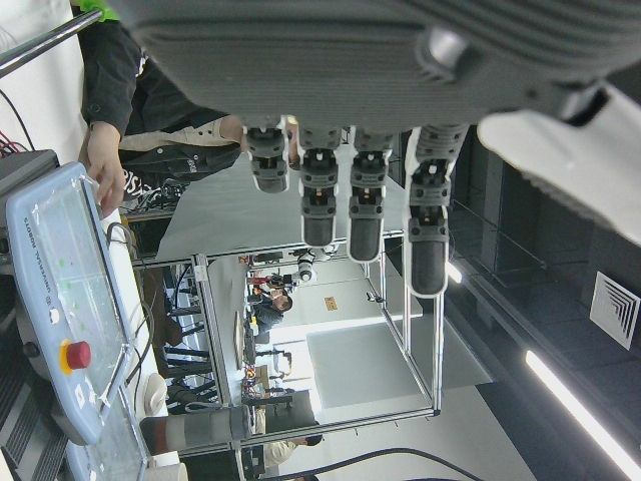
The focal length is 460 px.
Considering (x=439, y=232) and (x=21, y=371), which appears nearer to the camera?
(x=439, y=232)

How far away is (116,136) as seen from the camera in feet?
3.034

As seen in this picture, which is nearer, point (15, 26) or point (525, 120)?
point (525, 120)

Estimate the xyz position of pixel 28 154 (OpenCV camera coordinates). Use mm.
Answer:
(-365, -104, 574)

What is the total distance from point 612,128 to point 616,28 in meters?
0.026

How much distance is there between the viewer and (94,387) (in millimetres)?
555

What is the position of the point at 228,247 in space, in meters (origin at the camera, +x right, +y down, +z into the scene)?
(-0.453, 0.041, 2.247)

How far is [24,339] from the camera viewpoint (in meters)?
0.466

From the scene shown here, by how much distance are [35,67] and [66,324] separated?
0.466m

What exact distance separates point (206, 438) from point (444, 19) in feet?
3.512

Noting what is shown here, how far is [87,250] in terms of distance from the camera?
0.599 meters

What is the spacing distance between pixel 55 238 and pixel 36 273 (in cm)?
7.1

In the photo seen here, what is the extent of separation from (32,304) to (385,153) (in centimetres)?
40.5

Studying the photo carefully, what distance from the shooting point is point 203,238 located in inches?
92.58

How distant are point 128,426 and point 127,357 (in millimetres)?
226

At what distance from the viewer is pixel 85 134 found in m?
0.914

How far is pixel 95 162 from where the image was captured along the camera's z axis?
862mm

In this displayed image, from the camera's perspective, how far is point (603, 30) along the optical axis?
0.064 metres

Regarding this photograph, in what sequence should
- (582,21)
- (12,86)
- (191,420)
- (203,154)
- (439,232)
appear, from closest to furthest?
(582,21) → (439,232) → (12,86) → (191,420) → (203,154)

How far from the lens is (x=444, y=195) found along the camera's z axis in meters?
0.193

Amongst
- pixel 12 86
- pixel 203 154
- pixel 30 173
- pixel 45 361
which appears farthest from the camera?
pixel 203 154

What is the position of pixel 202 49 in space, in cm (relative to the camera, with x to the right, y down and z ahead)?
(-1.9, -3.1, 7.5)

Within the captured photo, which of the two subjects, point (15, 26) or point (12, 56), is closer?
point (12, 56)
